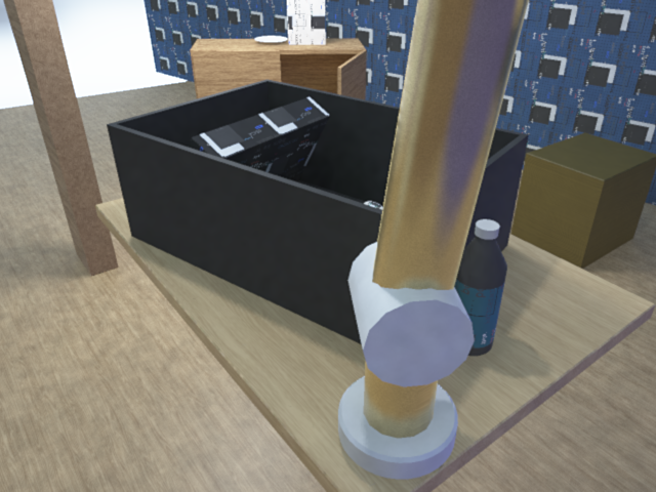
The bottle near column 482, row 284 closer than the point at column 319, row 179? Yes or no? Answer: Yes.
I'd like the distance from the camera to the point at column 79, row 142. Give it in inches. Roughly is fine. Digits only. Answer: 86
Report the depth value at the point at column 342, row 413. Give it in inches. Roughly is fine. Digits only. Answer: 25
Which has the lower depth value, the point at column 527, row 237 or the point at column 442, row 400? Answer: point at column 442, row 400
